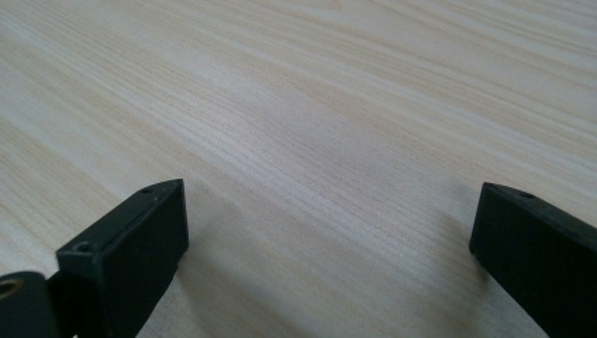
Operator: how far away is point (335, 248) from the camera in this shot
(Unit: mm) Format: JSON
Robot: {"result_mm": 100}
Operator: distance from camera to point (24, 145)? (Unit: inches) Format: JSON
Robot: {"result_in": 5}
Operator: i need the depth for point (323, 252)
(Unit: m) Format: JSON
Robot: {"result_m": 0.10}
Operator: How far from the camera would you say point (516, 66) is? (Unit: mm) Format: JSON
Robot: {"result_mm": 135}
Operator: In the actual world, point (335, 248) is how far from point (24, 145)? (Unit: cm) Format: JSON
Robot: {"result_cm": 12}
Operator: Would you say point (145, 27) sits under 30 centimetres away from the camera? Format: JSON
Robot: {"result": true}
